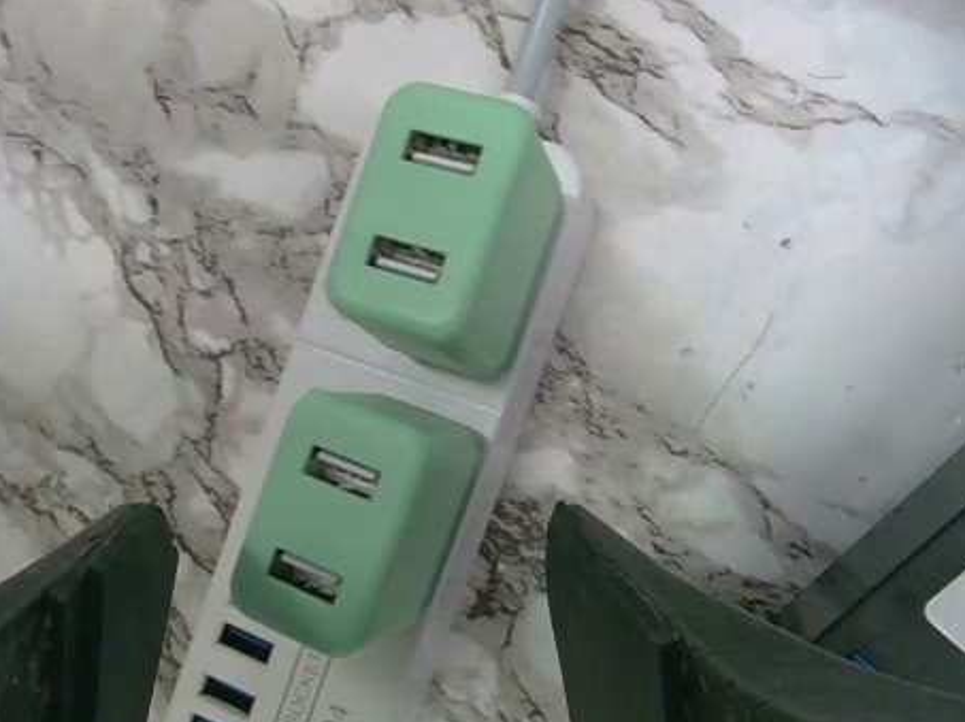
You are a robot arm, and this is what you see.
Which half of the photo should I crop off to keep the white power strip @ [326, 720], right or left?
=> Right.
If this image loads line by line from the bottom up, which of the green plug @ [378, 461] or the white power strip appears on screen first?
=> The white power strip.
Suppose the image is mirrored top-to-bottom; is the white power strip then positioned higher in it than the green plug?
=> Yes.
